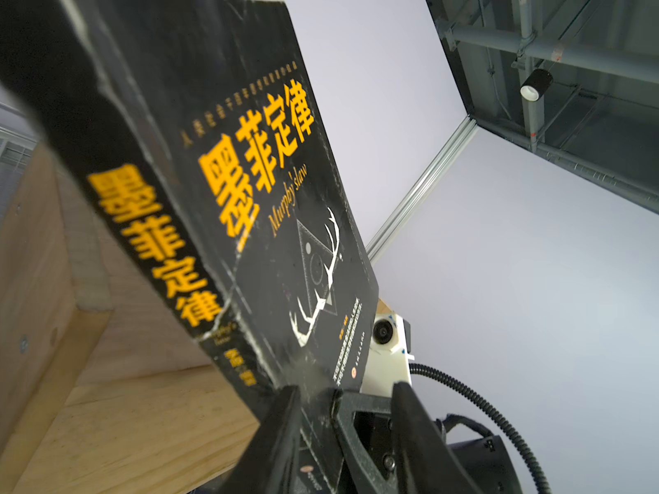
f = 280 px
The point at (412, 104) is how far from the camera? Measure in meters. Roughly 0.653 meters
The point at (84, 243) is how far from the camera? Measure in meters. Roughly 0.156 meters
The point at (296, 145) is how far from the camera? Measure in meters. Roughly 0.152 meters
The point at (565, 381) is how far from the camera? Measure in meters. Roughly 0.571 meters
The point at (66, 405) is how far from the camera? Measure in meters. Roughly 0.153 meters
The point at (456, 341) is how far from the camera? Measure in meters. Roughly 0.699 meters
